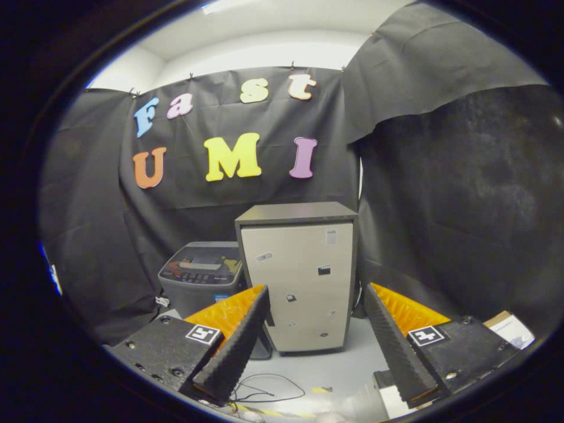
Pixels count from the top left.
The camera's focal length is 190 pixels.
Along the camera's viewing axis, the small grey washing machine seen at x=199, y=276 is 0.66 m out.
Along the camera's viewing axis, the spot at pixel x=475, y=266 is 0.32 m out.
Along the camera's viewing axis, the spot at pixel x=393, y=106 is 0.55 m out.
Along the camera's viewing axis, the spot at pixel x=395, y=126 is 0.65 m out.
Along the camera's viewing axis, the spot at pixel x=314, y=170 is 1.18 m out.
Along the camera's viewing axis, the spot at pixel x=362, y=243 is 1.15 m out.
